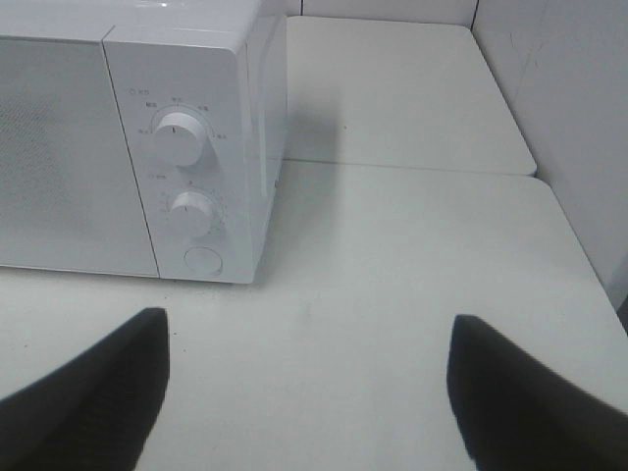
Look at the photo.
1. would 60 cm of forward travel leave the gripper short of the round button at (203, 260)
No
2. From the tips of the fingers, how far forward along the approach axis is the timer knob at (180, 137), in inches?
The forward offset of the timer knob at (180, 137) from the gripper's fingertips along the tool axis is 10.0 in.
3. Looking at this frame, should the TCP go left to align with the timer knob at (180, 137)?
Yes
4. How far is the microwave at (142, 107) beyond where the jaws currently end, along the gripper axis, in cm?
The gripper's remaining advance to be level with the microwave at (142, 107) is 26.4 cm.
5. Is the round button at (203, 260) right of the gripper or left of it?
To line up with the round button at (203, 260), the gripper must shift left.
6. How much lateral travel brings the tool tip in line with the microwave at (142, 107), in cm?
Relative to the jaws, the side-to-side position of the microwave at (142, 107) is 11.9 cm left.
